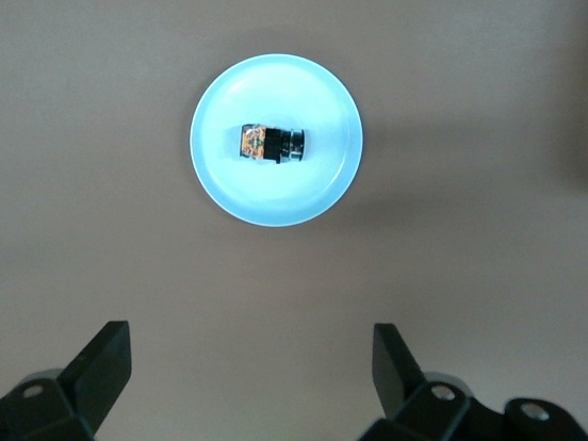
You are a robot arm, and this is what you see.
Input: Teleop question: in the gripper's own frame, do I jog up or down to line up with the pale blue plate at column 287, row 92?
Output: up
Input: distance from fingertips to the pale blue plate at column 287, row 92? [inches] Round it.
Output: 13
